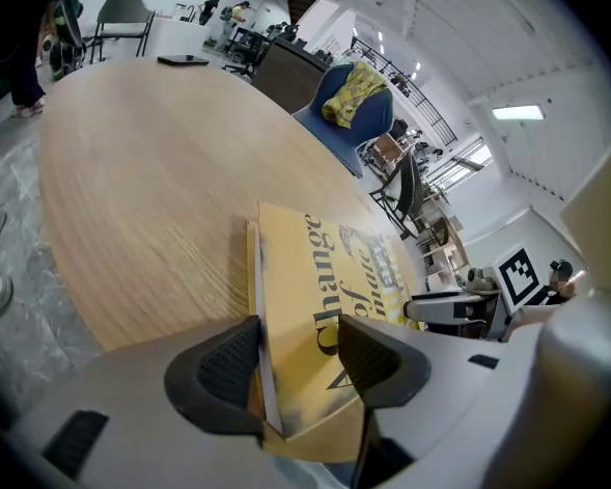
**For the surface at (225, 254) and the surface at (199, 286), which is farther from the camera?**
surface at (225, 254)

**For the surface at (301, 364) and the surface at (360, 194), which is farther from the camera?**
surface at (360, 194)

**For the surface at (344, 216) and the surface at (196, 214), which is farther from the camera?**
surface at (344, 216)

**Let me know the depth of the surface at (217, 249). Give it in m.**
0.105

**Could you tell me how far apart the surface at (360, 194) and the surface at (217, 249) really are? Give it in m.**
0.330

**Compute the norm of the vector from the surface at (196, 214) to the surface at (225, 254). Give it in m.**
0.040

**Give the 3D distance separating the surface at (344, 216) and the surface at (199, 286). Give it in m.**
0.219

